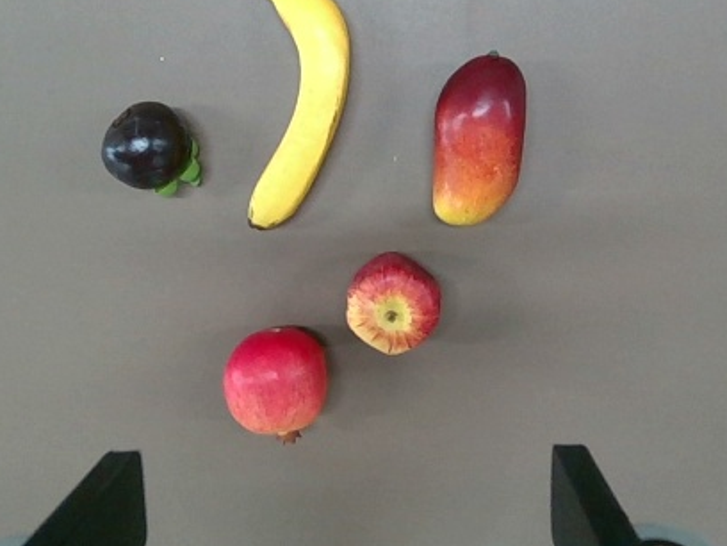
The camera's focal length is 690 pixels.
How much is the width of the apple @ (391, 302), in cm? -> 6.7
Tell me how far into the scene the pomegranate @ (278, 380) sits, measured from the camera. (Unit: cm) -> 49.2
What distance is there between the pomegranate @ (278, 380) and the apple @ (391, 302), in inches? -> 3.9
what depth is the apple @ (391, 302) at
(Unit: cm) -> 48.3
